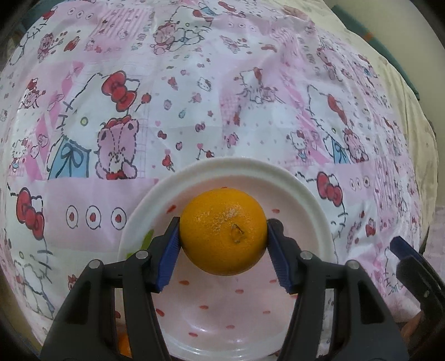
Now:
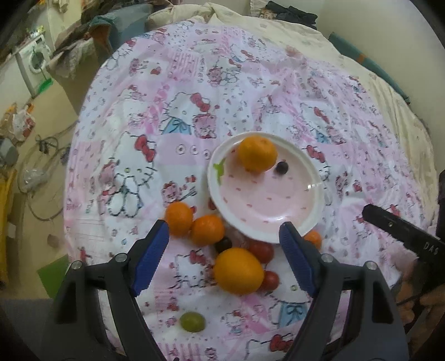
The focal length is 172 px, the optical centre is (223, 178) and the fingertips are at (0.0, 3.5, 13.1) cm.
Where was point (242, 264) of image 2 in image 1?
out of view
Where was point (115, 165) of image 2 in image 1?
[9, 246]
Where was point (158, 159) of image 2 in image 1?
[48, 233]
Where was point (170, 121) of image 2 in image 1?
[59, 148]
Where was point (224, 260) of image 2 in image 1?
out of view
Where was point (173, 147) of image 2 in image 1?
[63, 211]
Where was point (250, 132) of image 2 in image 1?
[209, 159]
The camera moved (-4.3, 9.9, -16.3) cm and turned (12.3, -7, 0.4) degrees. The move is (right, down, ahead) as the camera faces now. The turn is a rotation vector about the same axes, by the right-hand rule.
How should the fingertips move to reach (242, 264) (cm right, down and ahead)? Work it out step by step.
Same point in image 1: out of view, so can't triangulate
Depth: about 17.5 cm
Right of the camera: about 2.1 cm
Down from the camera: about 9.7 cm
From the fingertips = (right, down, depth) - fingertips = (2.1, 9.7, 17.5) - (0.0, 3.5, 13.1) = (2.1, 6.2, 4.4) cm
Would the fingertips close on that exact spot? no
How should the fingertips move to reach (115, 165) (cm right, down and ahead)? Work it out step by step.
Same point in image 1: (9, 246)
Lens distortion: too large to triangulate
Depth: about 21.7 cm
Right of the camera: about -16.0 cm
Down from the camera: about -1.9 cm
From the fingertips = (right, down, depth) - fingertips = (-16.0, -1.9, 21.7) - (0.0, 3.5, 13.1) = (-16.0, -5.4, 8.6) cm
Would the fingertips close on that exact spot? no
